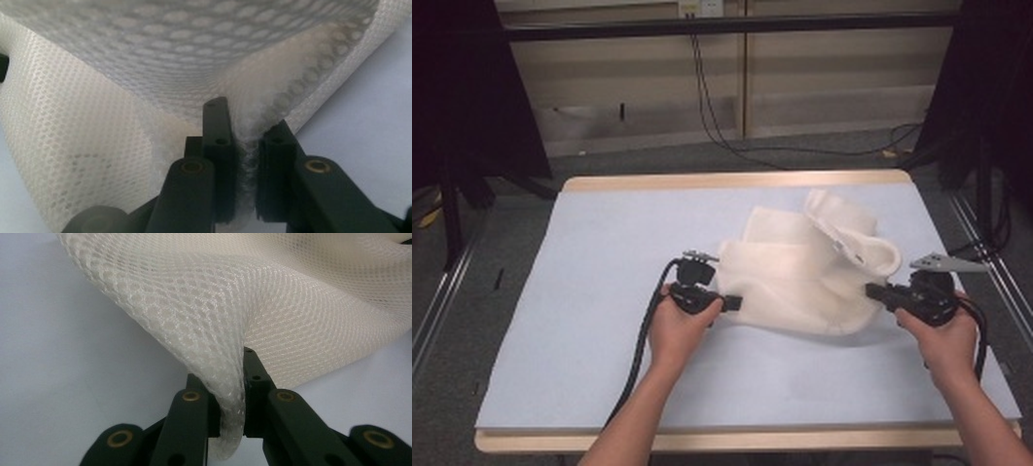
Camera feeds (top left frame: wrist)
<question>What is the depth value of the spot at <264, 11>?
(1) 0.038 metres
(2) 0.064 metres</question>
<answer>2</answer>
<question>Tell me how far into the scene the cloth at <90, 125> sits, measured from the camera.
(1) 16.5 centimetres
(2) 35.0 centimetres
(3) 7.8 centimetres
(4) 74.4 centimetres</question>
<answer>1</answer>
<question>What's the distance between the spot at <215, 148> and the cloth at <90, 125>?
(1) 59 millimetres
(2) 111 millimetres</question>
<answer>2</answer>
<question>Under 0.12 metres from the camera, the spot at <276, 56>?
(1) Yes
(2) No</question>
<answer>1</answer>
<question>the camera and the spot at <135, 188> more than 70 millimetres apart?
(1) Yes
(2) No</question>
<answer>1</answer>
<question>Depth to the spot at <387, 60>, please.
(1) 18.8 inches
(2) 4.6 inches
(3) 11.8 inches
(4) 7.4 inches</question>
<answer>4</answer>
